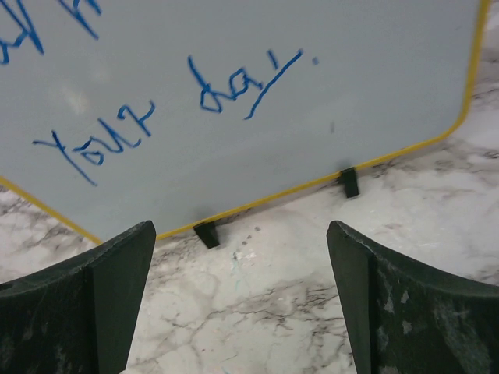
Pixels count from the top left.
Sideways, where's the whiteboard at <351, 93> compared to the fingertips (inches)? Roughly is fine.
Right 3 inches

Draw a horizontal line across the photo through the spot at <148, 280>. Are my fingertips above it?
Yes

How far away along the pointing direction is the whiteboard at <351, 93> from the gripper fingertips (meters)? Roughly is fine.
About 0.10 meters

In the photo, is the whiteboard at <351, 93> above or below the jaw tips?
Above

